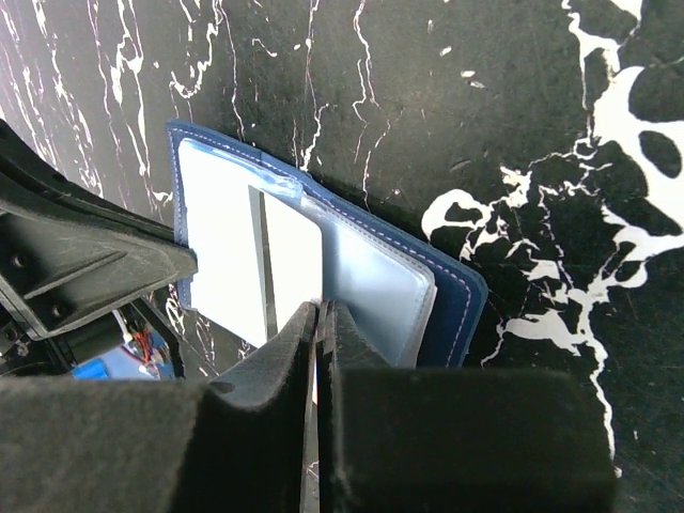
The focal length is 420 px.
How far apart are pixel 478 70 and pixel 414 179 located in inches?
1.31

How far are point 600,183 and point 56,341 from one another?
0.420 metres

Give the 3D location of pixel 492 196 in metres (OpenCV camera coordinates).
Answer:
(0.037, -0.016, 0.105)

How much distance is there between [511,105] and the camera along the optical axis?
3.67 inches

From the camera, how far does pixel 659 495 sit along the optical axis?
0.105 metres

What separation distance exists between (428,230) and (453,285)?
1.8 cm

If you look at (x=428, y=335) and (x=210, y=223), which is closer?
(x=428, y=335)

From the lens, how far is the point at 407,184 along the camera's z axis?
4.79 inches

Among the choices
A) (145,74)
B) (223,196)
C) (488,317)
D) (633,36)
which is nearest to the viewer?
(633,36)

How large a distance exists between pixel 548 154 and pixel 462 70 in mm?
28

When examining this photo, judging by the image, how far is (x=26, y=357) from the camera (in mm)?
327

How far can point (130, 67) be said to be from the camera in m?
0.215

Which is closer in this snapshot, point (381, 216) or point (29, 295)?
point (381, 216)

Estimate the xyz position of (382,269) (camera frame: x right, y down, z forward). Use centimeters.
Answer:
(1.3, 0.3, 13.8)

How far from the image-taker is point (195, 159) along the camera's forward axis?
0.589 feet

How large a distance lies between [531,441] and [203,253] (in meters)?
0.193

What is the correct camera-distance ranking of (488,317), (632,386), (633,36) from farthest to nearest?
(488,317) > (632,386) > (633,36)

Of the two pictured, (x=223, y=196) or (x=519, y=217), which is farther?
(x=223, y=196)

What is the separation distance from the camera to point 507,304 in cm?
11.4

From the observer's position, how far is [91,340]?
1.239 feet

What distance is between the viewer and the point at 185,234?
209mm

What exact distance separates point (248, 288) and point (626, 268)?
149mm

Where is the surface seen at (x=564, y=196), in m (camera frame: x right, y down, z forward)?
(0.049, -0.014, 0.093)
